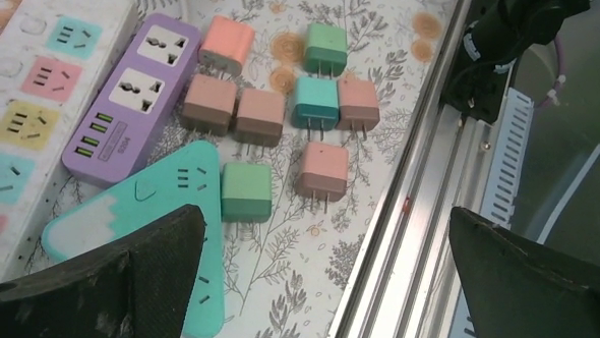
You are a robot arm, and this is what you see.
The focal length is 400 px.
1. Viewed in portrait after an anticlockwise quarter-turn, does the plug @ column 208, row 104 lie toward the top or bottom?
Bottom
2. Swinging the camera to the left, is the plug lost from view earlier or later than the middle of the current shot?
Later
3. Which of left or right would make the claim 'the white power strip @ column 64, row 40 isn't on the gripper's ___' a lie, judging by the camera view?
Left
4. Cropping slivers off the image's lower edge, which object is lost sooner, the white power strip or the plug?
The plug
